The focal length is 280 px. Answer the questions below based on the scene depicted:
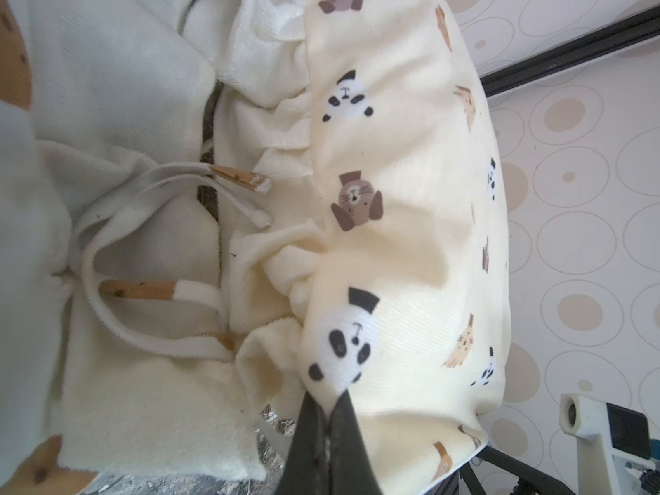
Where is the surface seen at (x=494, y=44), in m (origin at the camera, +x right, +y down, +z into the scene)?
(0.315, -0.365, 0.534)

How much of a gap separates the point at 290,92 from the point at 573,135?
0.61 metres

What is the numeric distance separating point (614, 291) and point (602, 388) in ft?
0.49

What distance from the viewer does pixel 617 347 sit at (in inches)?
17.89

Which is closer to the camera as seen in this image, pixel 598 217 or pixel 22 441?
pixel 22 441

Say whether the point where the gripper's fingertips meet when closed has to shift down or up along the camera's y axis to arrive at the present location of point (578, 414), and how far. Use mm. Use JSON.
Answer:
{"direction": "down", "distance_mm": 81}

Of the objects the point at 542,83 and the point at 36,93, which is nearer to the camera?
the point at 36,93

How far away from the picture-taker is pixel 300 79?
5.78 inches

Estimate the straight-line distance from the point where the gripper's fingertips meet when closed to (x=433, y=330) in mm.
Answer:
53

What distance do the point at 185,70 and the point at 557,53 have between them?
2.229ft

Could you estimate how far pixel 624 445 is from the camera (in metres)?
0.21

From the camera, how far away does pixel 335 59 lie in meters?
0.15

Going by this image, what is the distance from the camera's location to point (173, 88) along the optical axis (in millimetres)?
143

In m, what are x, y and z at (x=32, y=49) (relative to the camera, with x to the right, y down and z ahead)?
(-0.105, -0.066, 0.095)

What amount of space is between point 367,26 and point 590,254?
55.4 centimetres

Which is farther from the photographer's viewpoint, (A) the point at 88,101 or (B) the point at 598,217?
(B) the point at 598,217

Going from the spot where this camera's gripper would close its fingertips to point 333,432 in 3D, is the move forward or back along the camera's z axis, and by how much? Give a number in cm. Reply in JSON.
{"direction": "back", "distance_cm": 2.2}

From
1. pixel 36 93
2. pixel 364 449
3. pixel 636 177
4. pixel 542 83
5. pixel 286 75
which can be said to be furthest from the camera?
pixel 542 83

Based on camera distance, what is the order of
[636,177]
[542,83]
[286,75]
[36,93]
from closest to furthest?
[36,93] → [286,75] → [636,177] → [542,83]

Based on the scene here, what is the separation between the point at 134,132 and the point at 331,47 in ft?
0.36

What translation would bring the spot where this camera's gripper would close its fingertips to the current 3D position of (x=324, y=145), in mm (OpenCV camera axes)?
(-1, -95, 36)

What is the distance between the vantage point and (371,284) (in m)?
0.10

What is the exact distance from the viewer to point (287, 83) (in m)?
0.15

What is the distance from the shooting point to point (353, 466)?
64mm

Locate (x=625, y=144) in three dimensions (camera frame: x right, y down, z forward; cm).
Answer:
(49.7, -16.2, 47.4)

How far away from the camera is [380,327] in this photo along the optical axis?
0.318 ft

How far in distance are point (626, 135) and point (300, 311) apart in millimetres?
666
